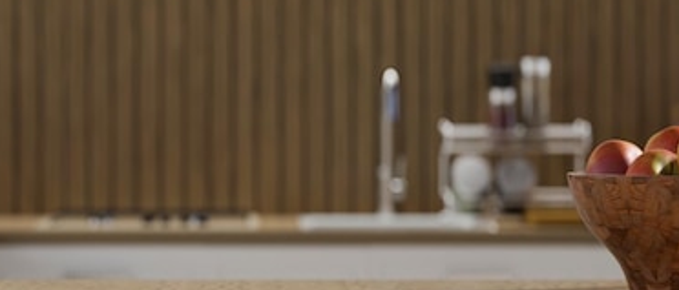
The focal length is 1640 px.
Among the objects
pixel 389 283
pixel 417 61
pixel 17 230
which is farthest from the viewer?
pixel 417 61

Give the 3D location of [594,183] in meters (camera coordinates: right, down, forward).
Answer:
(0.30, 0.05, 1.97)

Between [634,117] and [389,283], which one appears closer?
[389,283]

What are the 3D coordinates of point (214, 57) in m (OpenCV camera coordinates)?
(-0.34, -0.24, 4.49)

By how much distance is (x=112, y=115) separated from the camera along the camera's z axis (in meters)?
4.49

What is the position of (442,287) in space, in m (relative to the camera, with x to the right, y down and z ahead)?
(0.13, 0.18, 2.14)

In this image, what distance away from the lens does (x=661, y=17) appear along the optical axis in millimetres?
4524

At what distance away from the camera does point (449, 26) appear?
14.8 feet

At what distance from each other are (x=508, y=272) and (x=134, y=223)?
0.94 metres

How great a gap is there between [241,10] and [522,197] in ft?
3.02

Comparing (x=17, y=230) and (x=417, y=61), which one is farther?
(x=417, y=61)

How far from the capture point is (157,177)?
4.49m

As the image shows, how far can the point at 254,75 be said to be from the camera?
4.49 meters

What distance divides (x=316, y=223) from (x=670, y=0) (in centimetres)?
117

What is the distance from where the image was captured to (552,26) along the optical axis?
4.51 m

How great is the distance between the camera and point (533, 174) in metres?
4.30

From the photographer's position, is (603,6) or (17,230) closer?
(17,230)

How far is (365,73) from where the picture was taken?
4.51 metres

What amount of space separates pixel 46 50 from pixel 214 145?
530 mm

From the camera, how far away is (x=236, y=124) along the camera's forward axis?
177 inches

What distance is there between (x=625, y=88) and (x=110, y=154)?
142 centimetres

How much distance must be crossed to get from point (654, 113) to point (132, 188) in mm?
1442

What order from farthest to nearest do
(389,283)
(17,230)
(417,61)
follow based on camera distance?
(417,61) → (17,230) → (389,283)
